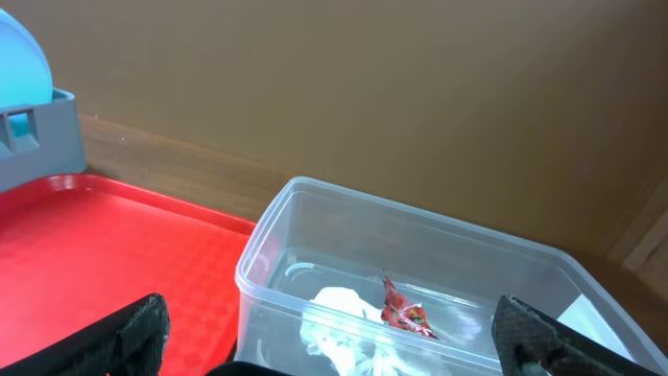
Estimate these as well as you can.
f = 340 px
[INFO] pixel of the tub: 242,274
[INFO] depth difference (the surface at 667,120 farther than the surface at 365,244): 0.119 meters.
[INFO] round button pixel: Not in frame.
